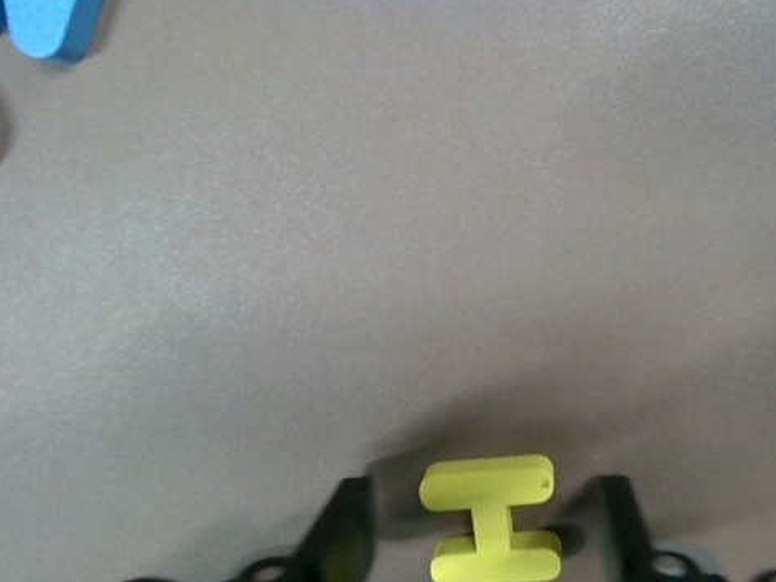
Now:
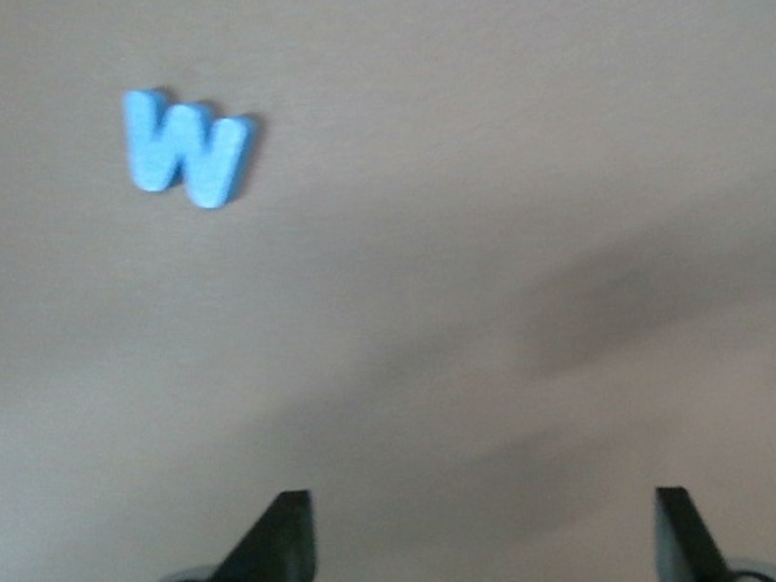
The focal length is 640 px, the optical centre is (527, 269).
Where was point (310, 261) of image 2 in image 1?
[198, 150]
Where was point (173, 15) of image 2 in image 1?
out of view
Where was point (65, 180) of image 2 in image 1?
out of view
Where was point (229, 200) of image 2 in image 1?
[79, 58]
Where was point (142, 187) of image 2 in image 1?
out of view
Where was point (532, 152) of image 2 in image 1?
out of view
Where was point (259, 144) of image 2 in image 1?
out of view
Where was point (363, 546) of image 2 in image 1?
out of view
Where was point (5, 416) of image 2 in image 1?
out of view
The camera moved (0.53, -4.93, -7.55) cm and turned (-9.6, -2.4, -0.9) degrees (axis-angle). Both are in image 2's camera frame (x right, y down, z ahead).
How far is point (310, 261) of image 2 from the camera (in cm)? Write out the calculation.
In image 1: (198, 150)
Lens distortion: small
Corrected for the turn = (198, 150) rotated by (9.6, 2.4, 0.9) degrees = (220, 33)
Disparity in y = 33 − 261 = -228 px
Pixels from centre = 33 − 269 = -236 px
Depth = (focal length × move down − pixels from centre × move ahead) / disparity = (640 × (-4.93) − (-236) × (-7.55)) / (-228) = (-3155.2 − 1781.8) / (-228) = -4937 / (-228) = 21.7 cm
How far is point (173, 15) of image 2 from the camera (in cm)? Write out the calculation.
In image 1: out of view, so can't triangulate
Estimated depth ≈ 19.4 cm
